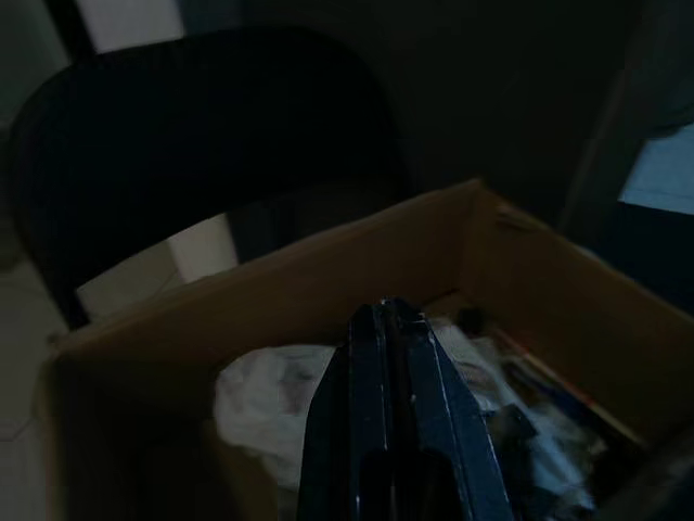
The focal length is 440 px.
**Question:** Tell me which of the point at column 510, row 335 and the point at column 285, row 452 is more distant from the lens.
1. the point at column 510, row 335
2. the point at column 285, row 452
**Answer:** 1

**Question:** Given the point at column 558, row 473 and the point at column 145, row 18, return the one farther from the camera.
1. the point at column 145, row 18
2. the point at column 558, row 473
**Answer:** 1

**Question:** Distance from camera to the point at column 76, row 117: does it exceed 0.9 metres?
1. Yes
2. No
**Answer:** 2

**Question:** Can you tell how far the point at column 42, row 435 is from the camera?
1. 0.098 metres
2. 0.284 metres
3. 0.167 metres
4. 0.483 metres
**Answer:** 2

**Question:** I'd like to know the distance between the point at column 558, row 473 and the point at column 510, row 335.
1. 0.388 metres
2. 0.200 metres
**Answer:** 2

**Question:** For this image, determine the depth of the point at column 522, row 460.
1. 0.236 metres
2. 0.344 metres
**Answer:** 2

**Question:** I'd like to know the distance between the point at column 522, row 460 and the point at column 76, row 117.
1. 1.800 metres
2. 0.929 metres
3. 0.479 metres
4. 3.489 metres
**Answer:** 3

